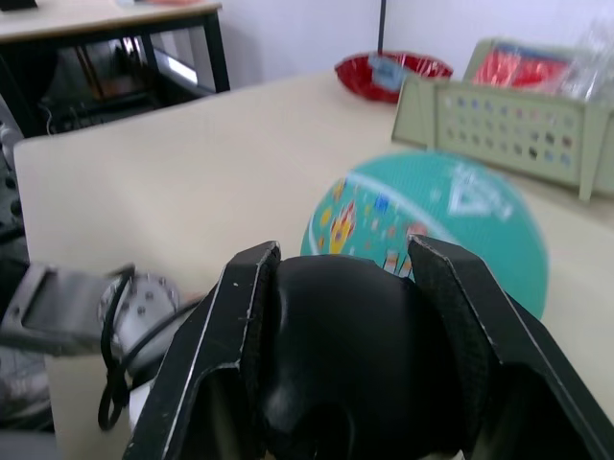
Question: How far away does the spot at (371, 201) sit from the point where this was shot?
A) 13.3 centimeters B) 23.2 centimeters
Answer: B

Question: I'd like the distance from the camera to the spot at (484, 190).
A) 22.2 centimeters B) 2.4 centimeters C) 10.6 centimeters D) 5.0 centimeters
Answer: A

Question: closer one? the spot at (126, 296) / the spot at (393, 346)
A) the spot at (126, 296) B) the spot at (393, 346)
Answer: B

